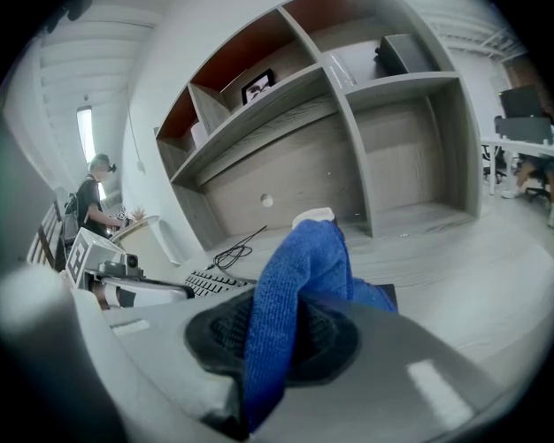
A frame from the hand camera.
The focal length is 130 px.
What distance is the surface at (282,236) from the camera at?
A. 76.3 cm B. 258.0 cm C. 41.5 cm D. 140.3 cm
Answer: C
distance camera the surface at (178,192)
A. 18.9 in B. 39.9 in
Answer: A
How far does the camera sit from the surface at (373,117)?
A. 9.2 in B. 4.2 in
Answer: A
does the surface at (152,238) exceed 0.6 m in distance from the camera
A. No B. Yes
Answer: B
